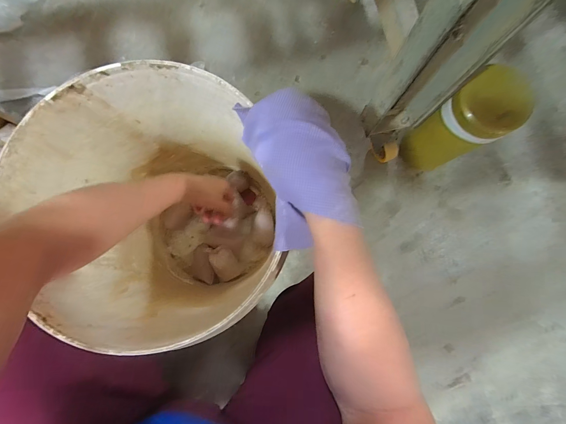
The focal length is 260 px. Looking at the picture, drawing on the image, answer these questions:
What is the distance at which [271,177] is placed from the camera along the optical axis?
9.95 inches

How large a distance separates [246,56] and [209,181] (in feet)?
1.420

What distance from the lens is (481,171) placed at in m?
0.639

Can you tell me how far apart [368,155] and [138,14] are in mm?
703

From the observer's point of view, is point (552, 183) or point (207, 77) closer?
point (207, 77)

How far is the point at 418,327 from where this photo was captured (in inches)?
24.02

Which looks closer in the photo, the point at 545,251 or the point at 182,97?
the point at 182,97

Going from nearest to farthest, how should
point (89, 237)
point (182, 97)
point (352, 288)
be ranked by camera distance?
1. point (352, 288)
2. point (89, 237)
3. point (182, 97)

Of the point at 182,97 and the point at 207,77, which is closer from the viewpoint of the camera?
the point at 207,77

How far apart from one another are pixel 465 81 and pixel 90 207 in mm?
524

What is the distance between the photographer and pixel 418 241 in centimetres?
62.0

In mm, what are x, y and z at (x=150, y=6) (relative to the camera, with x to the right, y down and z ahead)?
(-350, -544, 697)

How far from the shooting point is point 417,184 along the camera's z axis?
2.081ft

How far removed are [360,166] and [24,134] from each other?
59.1cm

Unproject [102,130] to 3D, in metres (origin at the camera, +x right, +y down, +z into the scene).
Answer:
(-0.245, -0.111, 0.357)

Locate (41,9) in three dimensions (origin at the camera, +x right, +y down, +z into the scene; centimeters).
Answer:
(-62.7, -52.7, 68.4)

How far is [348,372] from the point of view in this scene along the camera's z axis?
0.226 metres

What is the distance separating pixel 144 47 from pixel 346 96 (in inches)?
21.05

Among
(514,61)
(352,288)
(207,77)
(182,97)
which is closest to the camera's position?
(352,288)

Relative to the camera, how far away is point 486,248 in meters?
0.608

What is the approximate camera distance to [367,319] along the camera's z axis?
22.5 cm

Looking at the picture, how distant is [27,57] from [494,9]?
3.240 ft

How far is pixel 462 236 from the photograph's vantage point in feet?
2.025
